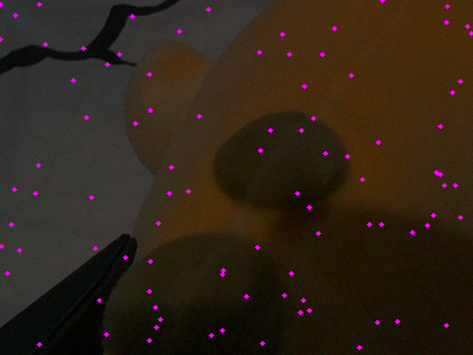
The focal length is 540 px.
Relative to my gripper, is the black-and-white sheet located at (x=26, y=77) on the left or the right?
left
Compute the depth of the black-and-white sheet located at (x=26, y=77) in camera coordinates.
about 29.7 centimeters
